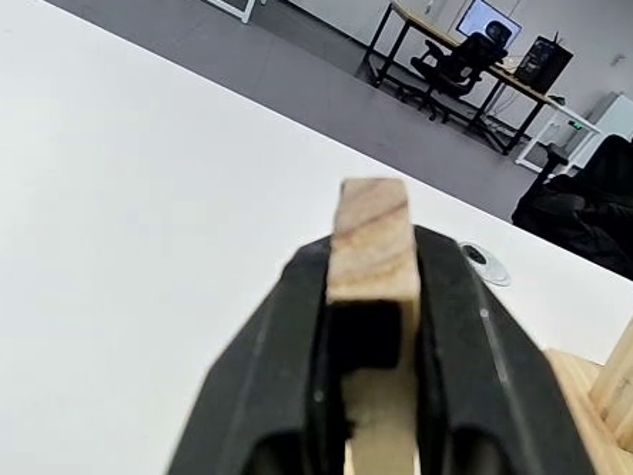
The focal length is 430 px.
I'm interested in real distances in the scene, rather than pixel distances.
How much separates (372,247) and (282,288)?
1.7 cm

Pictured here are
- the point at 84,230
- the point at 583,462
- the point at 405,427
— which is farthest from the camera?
the point at 84,230

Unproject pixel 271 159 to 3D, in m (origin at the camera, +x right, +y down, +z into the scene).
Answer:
(-0.043, -0.077, 0.421)

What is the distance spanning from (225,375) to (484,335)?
37mm

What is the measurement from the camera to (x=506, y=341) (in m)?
0.060

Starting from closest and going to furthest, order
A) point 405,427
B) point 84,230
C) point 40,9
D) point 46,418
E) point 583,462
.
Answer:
point 583,462 < point 405,427 < point 46,418 < point 84,230 < point 40,9

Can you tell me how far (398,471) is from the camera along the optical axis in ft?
0.282

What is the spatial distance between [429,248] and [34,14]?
0.487 m

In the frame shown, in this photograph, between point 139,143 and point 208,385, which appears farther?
point 139,143

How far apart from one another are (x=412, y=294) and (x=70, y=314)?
0.197 m

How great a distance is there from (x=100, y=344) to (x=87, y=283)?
0.124 ft

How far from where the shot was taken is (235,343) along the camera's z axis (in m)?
0.068

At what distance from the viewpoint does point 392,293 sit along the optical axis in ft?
0.212

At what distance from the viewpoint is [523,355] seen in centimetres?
5.9

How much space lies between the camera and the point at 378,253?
72 mm

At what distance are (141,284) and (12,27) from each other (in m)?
0.293

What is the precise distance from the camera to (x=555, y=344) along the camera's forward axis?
392 millimetres

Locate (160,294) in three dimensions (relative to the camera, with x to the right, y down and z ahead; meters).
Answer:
(-0.084, 0.031, 0.242)

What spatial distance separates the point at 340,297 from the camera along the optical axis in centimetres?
6.5

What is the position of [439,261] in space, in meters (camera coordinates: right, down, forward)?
(0.021, 0.004, 0.073)

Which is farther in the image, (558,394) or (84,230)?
(84,230)

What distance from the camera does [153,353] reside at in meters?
0.214

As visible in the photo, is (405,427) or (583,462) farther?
(405,427)
